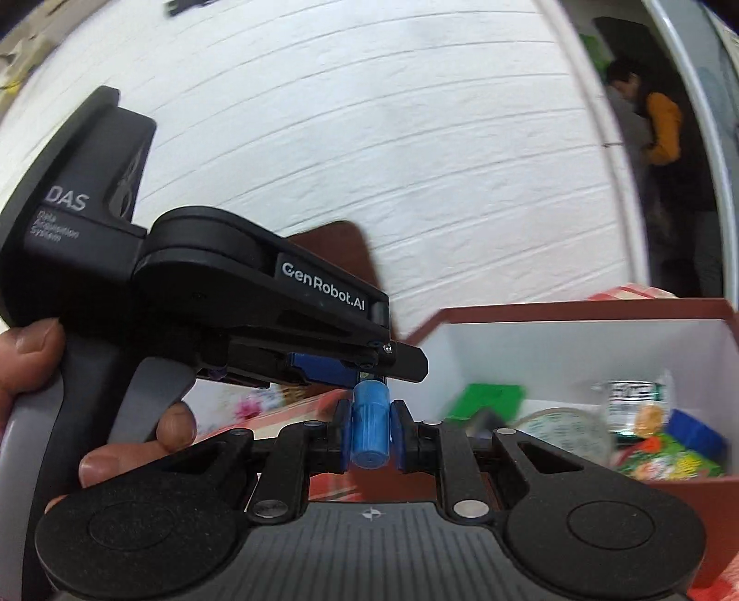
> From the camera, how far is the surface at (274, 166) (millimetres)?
412 millimetres.
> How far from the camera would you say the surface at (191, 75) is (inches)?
14.0 inches.
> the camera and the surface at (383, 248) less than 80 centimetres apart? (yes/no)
Yes.
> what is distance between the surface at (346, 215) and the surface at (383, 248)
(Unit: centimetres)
6.7 centimetres.
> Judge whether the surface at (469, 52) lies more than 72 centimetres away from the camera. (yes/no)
No.
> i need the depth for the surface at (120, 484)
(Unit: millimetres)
53 millimetres.
